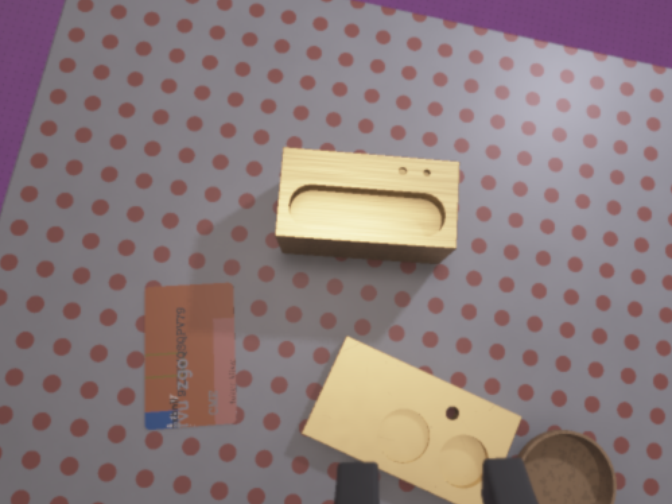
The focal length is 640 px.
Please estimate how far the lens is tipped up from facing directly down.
About 10°.
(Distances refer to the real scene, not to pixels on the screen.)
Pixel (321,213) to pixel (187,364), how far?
About 126 mm.
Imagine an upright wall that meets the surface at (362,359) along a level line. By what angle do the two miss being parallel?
About 90°.
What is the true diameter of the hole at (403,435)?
About 32 mm.
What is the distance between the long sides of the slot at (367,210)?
About 26 mm.
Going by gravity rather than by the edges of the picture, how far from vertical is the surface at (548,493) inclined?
About 90°.
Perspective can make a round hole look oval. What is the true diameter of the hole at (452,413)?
About 9 mm.
